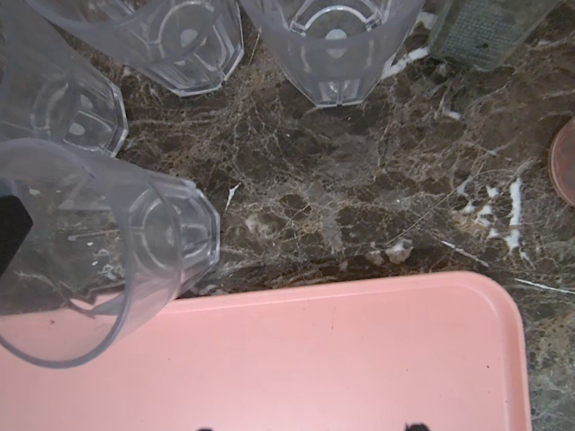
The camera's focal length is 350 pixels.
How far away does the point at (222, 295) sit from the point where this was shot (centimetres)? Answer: 21.4 centimetres
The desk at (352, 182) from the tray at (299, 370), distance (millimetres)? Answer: 114 millimetres
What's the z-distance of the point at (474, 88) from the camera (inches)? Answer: 8.1 inches
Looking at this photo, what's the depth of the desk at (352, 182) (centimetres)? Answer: 21.5 centimetres
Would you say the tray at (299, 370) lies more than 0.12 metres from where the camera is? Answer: yes
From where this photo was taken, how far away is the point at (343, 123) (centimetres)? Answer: 21.7 centimetres
